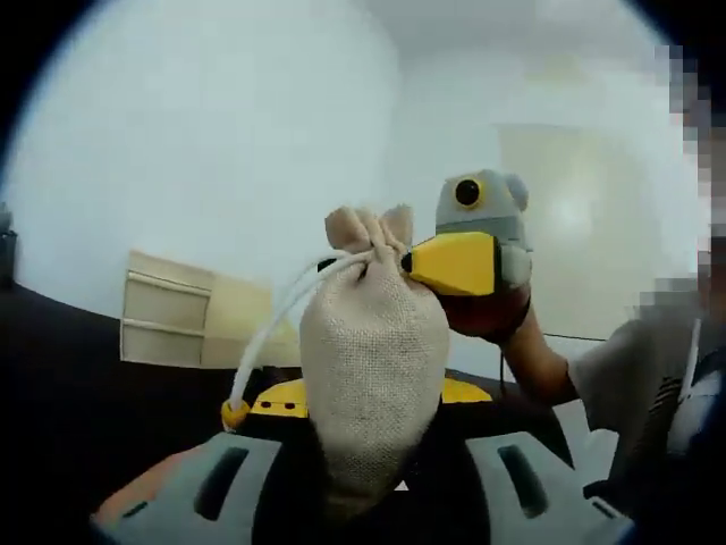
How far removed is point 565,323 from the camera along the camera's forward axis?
0.506 meters

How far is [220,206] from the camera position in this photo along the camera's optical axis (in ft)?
1.518

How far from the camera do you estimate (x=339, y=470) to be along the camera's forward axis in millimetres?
71

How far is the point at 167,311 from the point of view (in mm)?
230

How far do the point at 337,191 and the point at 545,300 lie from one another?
0.747 metres

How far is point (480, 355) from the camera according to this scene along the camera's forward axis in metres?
0.628

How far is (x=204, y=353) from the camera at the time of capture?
27.9 centimetres

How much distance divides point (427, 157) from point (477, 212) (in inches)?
31.90

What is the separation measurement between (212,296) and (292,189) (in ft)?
1.441

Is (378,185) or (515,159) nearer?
(515,159)

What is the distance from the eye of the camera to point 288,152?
60.1 centimetres

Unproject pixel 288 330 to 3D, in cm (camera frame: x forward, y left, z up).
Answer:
(46.9, 16.3, -11.9)

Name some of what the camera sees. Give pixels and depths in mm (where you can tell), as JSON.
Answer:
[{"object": "small burlap drawstring pouch", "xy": [372, 375], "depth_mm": 70}, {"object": "grey sleeve", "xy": [632, 372]}, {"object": "black bench", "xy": [68, 386]}, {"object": "white cord", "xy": [247, 361]}, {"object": "plain white wall", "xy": [204, 148], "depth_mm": 397}]

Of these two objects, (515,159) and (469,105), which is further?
(469,105)

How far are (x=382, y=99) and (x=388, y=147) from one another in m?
0.276

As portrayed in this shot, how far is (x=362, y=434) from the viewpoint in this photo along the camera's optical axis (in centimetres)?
6.8

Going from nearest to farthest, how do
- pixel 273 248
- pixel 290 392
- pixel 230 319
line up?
pixel 290 392 < pixel 230 319 < pixel 273 248

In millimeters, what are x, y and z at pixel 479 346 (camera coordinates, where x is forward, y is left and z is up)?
(637, -333, -219)
